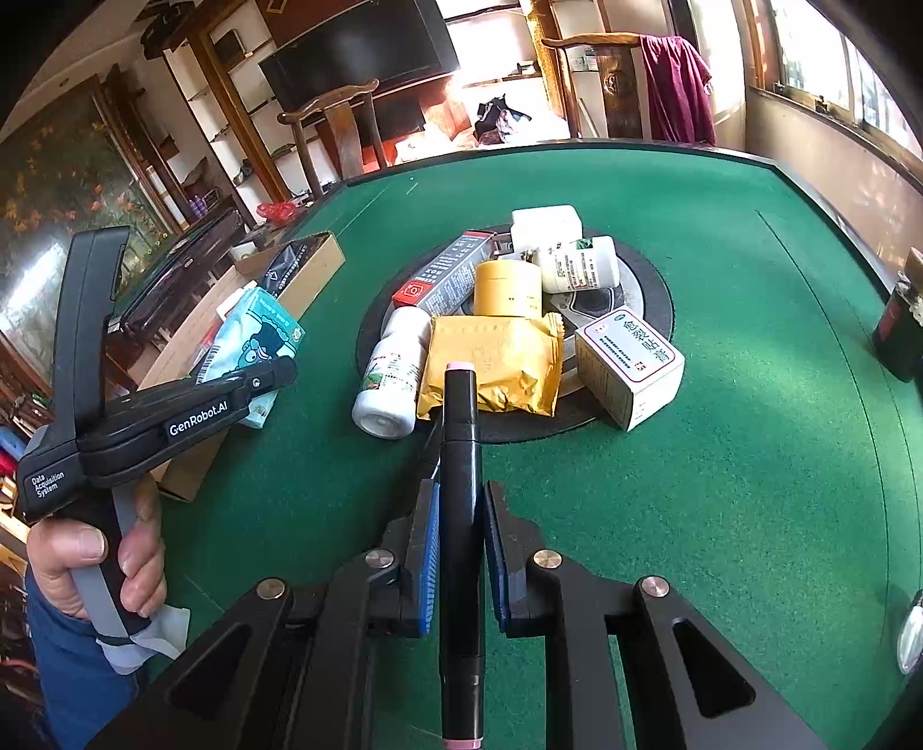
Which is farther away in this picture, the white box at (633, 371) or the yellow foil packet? The yellow foil packet.
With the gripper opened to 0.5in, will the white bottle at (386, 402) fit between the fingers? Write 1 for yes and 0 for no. 0
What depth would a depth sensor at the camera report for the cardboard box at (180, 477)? Approximately 8.2in.
